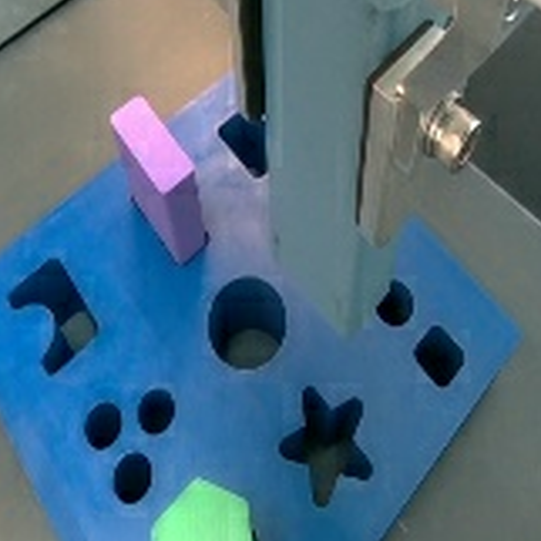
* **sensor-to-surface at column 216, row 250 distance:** 0.309 meters
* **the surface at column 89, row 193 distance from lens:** 0.327 meters
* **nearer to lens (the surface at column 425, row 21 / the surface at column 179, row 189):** the surface at column 425, row 21
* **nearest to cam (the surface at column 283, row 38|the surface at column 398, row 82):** the surface at column 398, row 82
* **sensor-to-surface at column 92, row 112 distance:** 0.422 meters
